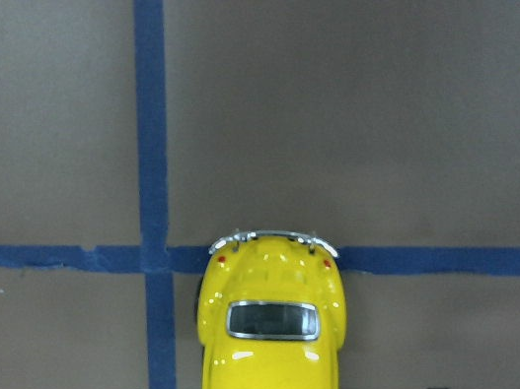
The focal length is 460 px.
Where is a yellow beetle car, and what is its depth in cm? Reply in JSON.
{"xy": [271, 317], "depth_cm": 13.0}
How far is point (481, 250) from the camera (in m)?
0.157
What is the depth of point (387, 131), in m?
0.154
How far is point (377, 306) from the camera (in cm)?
16.1
